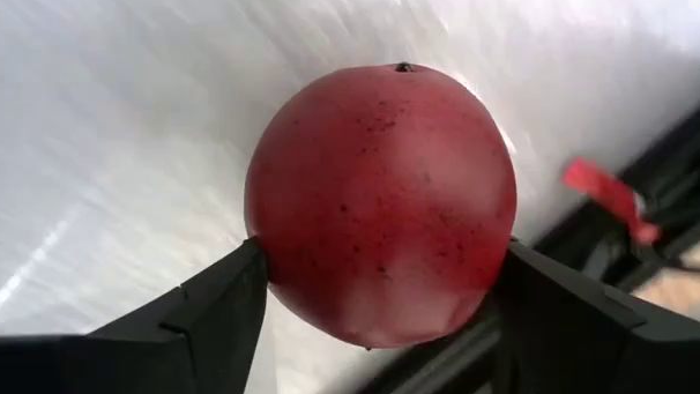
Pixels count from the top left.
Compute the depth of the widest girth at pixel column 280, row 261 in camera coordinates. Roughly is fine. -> 94 mm
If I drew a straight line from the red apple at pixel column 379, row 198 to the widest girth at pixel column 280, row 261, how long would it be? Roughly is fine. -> 31 mm
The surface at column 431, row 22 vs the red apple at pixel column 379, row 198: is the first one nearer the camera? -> no
